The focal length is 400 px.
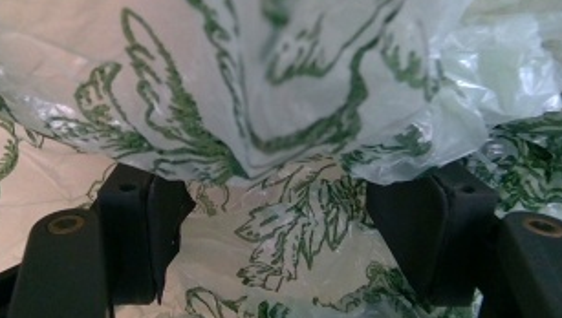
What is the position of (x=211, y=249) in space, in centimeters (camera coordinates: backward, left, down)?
(-12.9, 2.3, 2.9)

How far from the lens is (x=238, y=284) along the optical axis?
0.127m

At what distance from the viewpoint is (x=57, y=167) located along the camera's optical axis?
0.120 m

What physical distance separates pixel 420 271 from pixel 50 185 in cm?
10.9

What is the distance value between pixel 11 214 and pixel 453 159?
0.417 feet

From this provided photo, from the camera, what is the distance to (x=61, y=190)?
0.400 feet

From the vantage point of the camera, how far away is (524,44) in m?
0.080

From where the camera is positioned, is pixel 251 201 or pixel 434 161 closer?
pixel 434 161

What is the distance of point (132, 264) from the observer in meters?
0.080

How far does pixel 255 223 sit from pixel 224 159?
6.4cm

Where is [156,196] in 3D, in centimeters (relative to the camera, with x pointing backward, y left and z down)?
(-8.0, 2.6, 0.8)

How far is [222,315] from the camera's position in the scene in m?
0.128

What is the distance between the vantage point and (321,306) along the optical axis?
12.7 centimetres

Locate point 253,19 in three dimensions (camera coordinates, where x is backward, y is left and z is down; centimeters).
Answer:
(-4.5, 0.3, -1.6)

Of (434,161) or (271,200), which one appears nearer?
(434,161)

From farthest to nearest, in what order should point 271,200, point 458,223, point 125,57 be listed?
point 271,200
point 458,223
point 125,57

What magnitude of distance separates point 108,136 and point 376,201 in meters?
0.075

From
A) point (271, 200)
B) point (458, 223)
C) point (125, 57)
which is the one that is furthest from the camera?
point (271, 200)

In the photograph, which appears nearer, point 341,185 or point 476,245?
point 476,245

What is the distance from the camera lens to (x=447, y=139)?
0.078 meters

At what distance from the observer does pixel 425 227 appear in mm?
86

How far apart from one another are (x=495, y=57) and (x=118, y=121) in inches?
2.73
